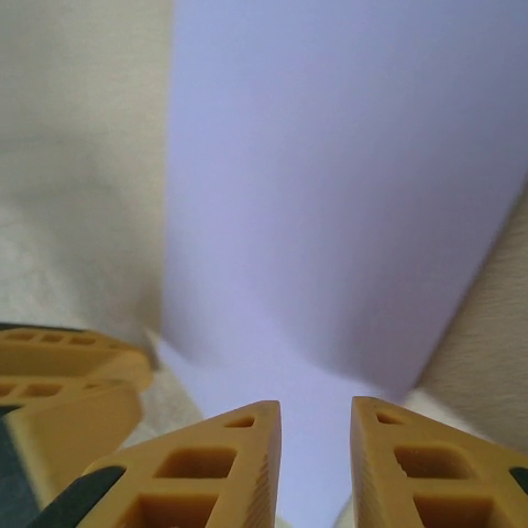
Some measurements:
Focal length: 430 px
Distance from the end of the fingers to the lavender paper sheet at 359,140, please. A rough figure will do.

About 0.06m.

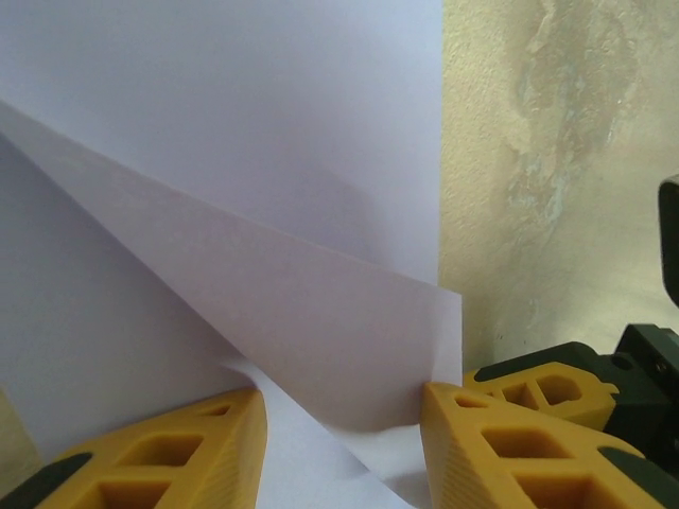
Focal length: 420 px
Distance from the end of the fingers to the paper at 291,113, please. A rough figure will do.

About 0.06m.

